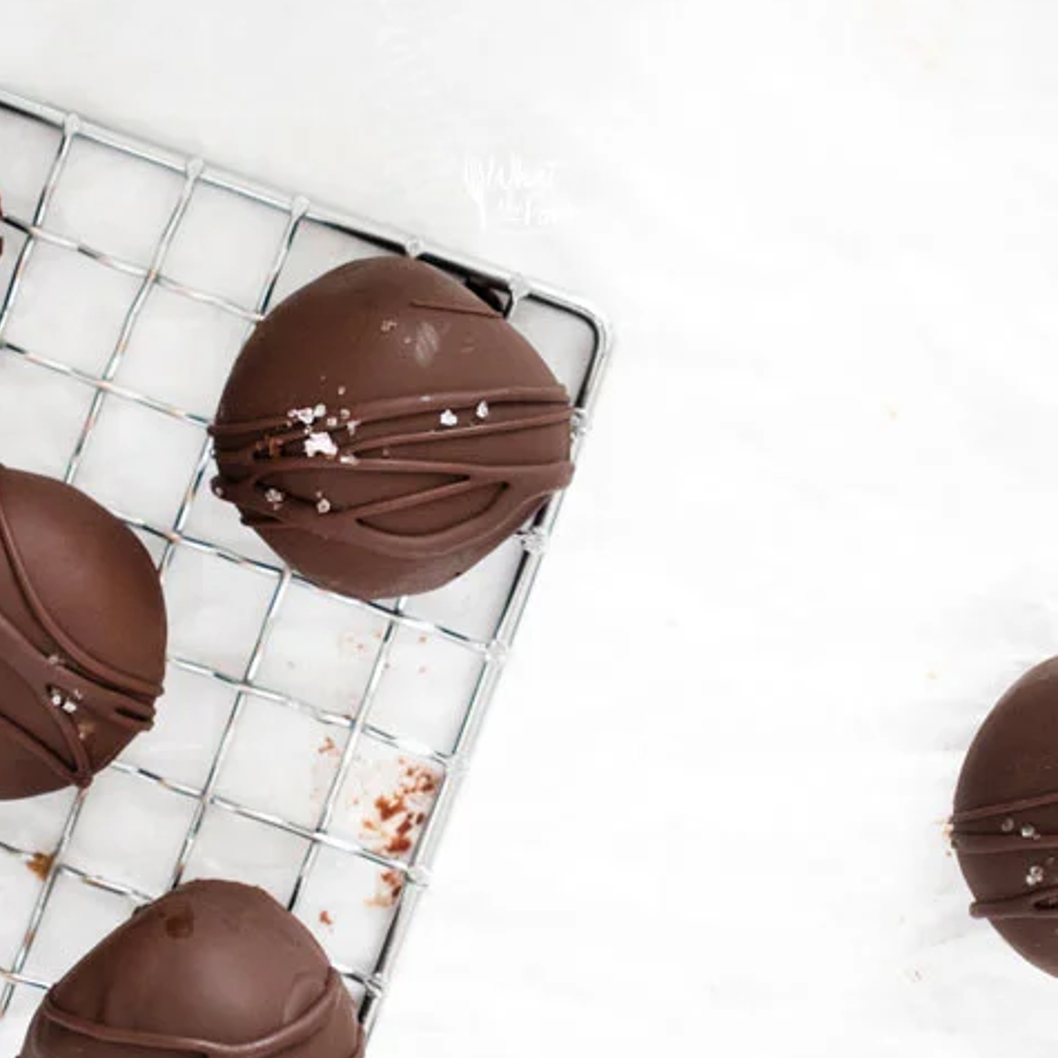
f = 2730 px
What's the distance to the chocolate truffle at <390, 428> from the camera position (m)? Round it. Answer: Around 0.32 m.
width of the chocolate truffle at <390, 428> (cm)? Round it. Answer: Around 4 cm.
